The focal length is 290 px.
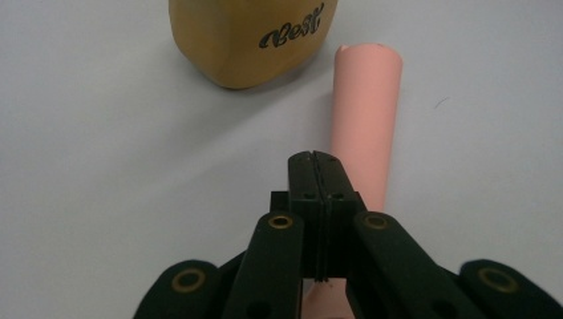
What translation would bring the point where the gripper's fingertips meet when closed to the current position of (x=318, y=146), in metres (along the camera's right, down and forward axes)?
(0.008, -0.014, 0.029)

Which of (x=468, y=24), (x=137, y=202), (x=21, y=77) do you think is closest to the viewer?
(x=137, y=202)

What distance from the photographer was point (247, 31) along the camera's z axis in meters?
0.115

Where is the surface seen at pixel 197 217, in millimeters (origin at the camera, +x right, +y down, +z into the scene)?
(-37, 25, 127)

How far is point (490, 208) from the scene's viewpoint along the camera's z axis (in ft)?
0.436

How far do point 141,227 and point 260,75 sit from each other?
8.8 centimetres

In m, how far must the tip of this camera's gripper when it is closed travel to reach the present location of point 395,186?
0.049

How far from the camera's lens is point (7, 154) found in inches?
5.29

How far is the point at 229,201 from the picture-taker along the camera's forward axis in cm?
13.0

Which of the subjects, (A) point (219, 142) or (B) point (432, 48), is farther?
(B) point (432, 48)

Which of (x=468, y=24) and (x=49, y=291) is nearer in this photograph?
(x=49, y=291)

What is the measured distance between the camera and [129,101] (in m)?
0.147

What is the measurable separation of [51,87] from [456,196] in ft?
0.689

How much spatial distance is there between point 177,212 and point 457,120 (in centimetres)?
14.7

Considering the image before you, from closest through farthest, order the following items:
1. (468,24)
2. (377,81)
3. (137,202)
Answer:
(377,81) → (137,202) → (468,24)

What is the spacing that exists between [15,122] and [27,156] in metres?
0.021

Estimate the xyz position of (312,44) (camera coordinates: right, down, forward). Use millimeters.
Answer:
(15, -57, 143)

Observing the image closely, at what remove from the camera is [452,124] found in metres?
0.149

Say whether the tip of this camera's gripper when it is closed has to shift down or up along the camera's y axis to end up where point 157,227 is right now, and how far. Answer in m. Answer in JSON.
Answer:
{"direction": "down", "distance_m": 0.022}

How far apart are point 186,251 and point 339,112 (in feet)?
0.281

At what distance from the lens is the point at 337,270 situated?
0.076 m

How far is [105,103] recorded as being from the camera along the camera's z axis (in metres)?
0.147

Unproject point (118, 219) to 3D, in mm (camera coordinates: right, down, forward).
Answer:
(-71, 26, 125)

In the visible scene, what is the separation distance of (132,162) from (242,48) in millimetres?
74

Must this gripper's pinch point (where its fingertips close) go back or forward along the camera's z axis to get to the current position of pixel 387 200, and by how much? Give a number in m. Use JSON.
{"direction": "forward", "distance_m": 0.019}

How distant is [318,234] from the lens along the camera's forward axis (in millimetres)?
73

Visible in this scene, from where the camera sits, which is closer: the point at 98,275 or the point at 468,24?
the point at 98,275
